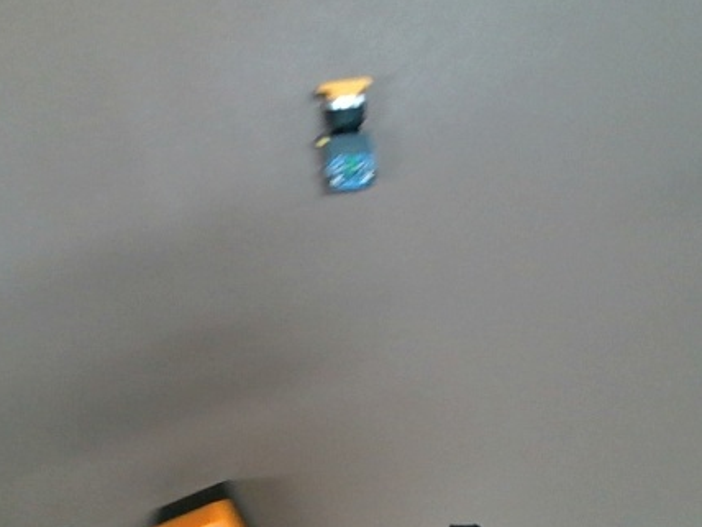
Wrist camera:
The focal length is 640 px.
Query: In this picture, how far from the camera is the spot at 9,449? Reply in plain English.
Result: The distance between the lens and the spot at 9,449 is 511 mm.
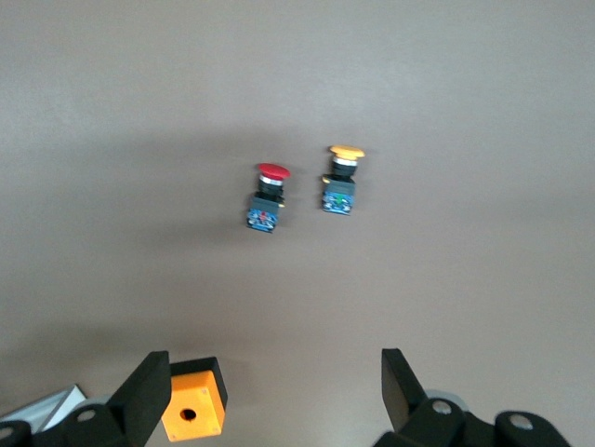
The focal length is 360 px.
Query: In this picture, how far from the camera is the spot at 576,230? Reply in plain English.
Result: The distance between the lens and the spot at 576,230 is 474 mm.
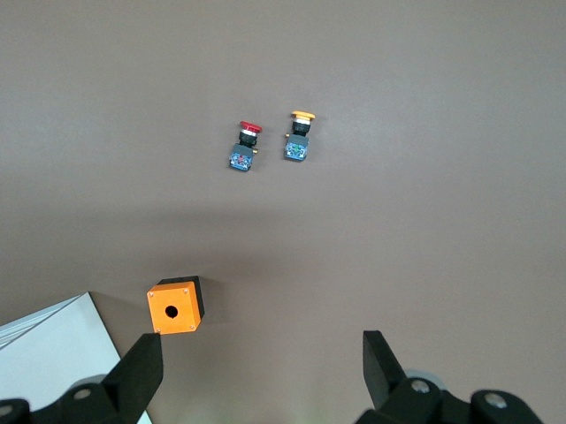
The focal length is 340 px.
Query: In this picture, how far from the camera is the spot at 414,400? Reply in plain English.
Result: The distance between the lens and the spot at 414,400 is 98 mm.
